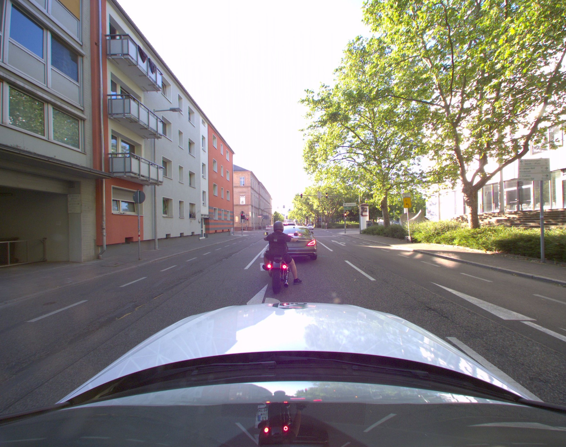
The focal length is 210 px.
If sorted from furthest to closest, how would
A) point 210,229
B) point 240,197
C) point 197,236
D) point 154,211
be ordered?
point 240,197 → point 210,229 → point 197,236 → point 154,211

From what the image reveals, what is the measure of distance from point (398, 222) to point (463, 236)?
7.39 meters

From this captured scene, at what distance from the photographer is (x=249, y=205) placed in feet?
160

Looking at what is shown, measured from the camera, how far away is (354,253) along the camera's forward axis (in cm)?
1047

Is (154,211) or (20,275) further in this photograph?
(154,211)

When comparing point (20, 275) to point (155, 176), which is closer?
point (20, 275)

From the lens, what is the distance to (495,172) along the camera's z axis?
10348mm

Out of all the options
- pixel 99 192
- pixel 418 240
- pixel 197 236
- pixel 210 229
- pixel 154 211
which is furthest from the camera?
pixel 210 229

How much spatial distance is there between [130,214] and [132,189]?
1.39 meters

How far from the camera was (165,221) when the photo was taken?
14.5m

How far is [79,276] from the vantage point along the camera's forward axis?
683 centimetres

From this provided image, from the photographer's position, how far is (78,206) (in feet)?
29.1

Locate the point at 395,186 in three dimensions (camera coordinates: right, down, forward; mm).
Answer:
(12188, -3989, 23827)

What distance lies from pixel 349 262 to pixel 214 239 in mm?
16320

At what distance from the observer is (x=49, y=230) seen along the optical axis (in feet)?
29.8

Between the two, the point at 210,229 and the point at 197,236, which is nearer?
the point at 197,236

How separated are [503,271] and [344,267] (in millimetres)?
4884

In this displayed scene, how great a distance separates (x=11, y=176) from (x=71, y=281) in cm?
429

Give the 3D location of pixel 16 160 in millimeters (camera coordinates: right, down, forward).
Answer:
(-8314, -1873, 6518)

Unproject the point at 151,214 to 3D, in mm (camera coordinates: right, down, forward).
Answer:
(-8335, -466, 13066)

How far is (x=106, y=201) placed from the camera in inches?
389

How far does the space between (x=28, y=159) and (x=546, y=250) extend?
1708 cm

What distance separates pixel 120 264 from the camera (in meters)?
8.72
